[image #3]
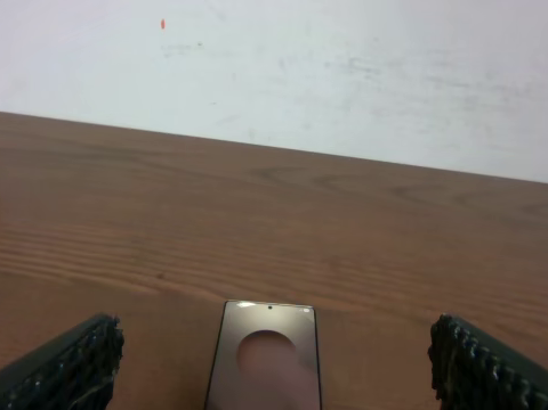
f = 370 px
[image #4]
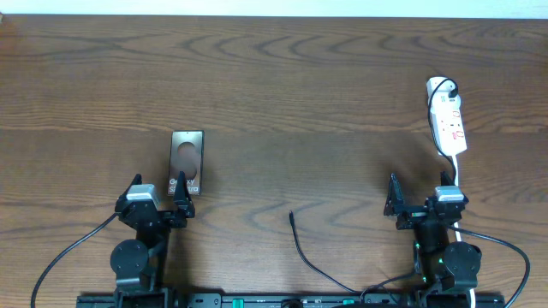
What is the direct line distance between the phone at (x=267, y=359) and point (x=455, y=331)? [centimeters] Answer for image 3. 21.0 centimeters
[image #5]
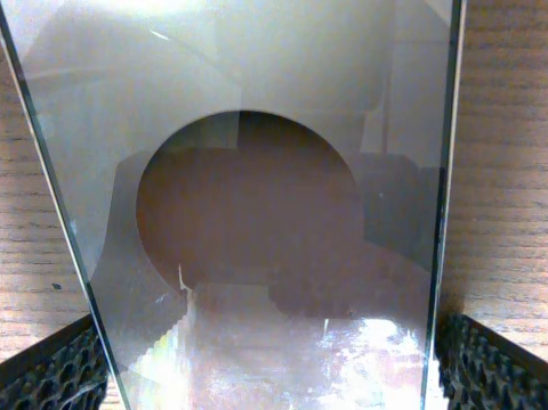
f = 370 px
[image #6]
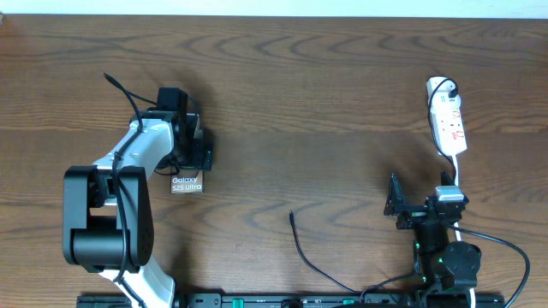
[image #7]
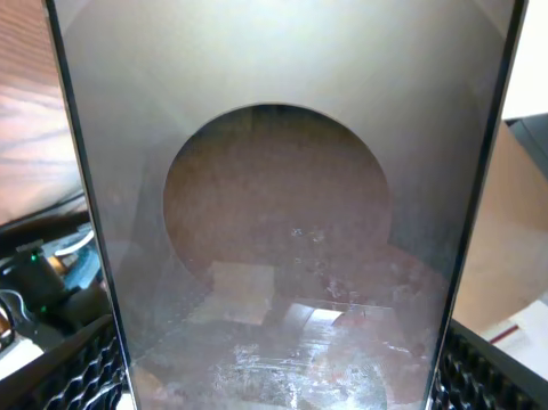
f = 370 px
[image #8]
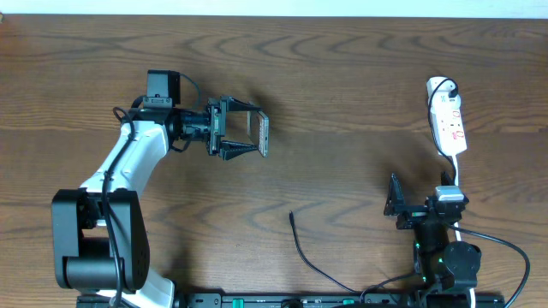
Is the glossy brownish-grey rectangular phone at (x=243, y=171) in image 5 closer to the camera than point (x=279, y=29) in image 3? Yes
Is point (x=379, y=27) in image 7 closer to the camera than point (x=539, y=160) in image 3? Yes
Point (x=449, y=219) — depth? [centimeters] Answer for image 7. 7.5 centimeters
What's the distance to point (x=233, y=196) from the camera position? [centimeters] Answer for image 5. 7.9 centimeters
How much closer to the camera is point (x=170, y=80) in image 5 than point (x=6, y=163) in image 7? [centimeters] 23.4 centimeters
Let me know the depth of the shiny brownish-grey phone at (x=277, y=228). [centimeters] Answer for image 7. 7.8 centimeters
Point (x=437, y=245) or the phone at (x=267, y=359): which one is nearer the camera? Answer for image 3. The phone at (x=267, y=359)
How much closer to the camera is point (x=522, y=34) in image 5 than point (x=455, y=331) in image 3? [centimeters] 2.1 centimeters
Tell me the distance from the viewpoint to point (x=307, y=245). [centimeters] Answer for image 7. 7.9 centimeters
